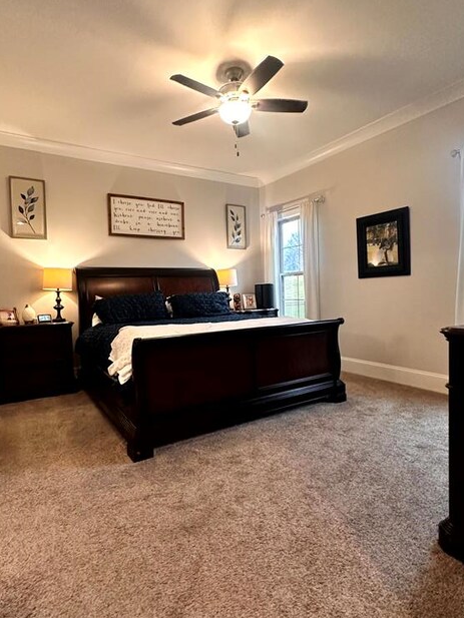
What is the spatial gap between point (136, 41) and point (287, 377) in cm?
281

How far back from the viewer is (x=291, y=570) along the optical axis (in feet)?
4.55

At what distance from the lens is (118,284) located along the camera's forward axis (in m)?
4.54

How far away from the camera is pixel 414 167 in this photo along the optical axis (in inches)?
147

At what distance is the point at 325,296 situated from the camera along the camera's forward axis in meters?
4.84

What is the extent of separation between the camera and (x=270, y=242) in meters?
5.60

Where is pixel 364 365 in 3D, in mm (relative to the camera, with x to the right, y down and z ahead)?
(1607, 681, 4366)

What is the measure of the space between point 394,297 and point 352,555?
10.1ft

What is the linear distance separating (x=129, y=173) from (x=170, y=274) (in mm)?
1468

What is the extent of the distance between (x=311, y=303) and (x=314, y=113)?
7.57 ft

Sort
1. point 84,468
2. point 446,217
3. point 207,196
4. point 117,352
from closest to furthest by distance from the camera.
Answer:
point 84,468
point 117,352
point 446,217
point 207,196

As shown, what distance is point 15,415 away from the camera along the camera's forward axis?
3194mm

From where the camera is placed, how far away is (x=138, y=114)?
3.55 m

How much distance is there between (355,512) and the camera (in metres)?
1.75

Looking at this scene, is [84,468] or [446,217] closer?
[84,468]

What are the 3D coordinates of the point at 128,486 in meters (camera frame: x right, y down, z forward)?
(-0.59, 1.00, 1.99)

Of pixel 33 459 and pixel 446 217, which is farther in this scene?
pixel 446 217

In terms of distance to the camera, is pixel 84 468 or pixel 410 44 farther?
pixel 410 44

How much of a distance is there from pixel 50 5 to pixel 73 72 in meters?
0.71

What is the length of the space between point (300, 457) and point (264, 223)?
4.12 meters

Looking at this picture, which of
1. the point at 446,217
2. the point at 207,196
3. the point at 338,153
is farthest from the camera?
the point at 207,196

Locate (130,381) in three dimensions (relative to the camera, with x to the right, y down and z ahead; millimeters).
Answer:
(-694, 491, 2390)

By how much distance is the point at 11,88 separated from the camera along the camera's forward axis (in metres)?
3.02
